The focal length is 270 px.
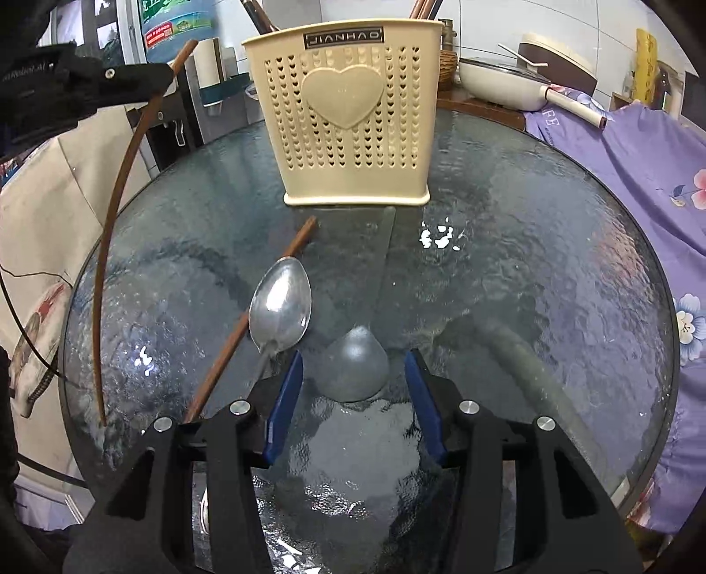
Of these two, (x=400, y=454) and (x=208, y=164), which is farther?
(x=208, y=164)

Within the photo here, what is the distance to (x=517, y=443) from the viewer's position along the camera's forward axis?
0.06 metres

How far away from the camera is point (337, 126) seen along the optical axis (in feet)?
0.58

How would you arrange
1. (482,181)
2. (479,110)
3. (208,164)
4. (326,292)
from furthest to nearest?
1. (479,110)
2. (208,164)
3. (482,181)
4. (326,292)

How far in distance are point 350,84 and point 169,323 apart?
21.3 centimetres

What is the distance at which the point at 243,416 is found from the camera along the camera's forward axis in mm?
70

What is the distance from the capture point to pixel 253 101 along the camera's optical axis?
2.646 feet

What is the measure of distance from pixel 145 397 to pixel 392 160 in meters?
0.25

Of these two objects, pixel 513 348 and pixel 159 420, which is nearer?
pixel 159 420

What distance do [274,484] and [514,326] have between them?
15.8cm

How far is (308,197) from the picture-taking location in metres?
0.24

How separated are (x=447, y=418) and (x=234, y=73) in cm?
112.6

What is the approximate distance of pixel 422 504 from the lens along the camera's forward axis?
88mm

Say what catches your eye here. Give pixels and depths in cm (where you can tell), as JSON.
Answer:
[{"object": "metal spoon", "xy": [280, 305], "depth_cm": 13.7}, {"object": "round glass desk", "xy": [552, 274]}]

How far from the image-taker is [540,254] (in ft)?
0.59

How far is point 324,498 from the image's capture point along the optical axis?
9.3 centimetres

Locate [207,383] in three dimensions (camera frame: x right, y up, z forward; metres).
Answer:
(-0.081, -0.055, 0.128)

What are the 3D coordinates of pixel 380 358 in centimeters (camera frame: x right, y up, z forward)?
(1.5, -3.9, 14.0)
